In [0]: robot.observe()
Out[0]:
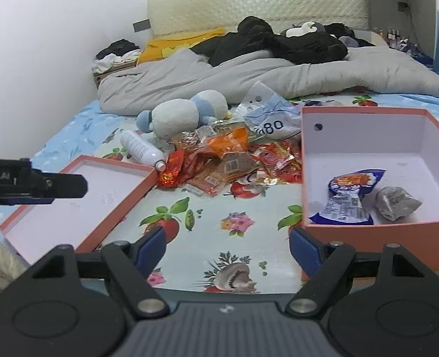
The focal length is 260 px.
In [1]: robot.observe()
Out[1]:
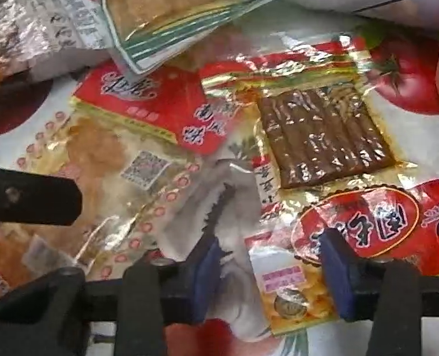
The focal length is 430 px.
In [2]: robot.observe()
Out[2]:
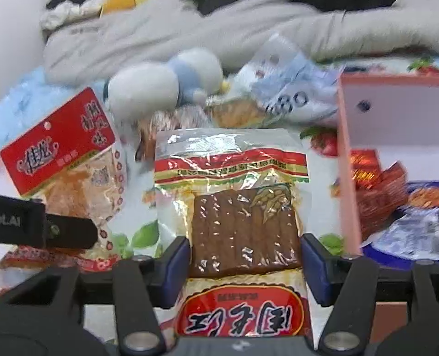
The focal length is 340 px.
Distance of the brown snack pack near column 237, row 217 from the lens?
16.0 cm

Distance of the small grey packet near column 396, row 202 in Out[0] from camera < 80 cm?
Yes

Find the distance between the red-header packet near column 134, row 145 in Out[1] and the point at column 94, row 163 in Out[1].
2.3 cm

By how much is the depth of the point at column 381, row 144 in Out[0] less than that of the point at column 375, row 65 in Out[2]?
17.7 cm

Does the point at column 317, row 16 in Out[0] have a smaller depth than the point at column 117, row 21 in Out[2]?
No

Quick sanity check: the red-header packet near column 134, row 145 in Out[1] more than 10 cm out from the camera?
Yes

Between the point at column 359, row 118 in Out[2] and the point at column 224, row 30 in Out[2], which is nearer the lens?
The point at column 359, row 118 in Out[2]

